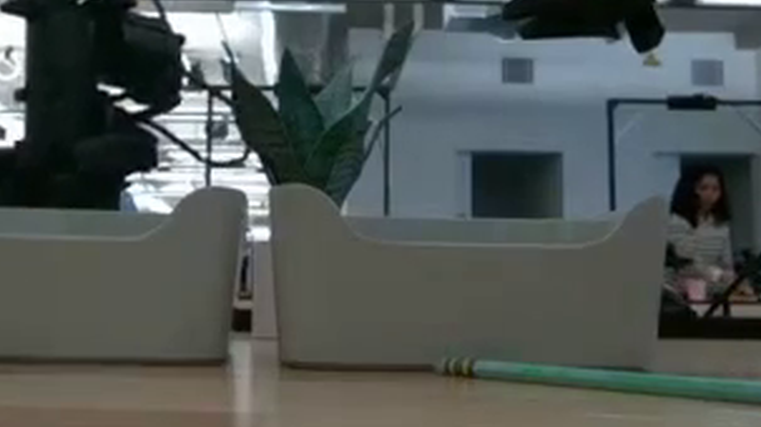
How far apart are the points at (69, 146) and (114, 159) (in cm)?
4.0
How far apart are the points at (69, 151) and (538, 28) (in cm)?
39.2
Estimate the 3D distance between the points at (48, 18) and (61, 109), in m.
0.072
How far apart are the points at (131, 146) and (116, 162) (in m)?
0.018
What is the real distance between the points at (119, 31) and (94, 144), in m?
0.149
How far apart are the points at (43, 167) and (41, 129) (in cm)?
4.6
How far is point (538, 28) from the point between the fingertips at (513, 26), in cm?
2.5
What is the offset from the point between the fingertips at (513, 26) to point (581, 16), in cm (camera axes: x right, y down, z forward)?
5.4, -0.7, -0.5
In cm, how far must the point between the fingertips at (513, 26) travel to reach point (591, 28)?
6.1
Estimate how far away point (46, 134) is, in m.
0.621
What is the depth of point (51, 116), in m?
0.630
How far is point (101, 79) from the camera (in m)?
0.706
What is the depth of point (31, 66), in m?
0.640
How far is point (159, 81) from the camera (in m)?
0.713
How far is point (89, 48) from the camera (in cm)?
65.1
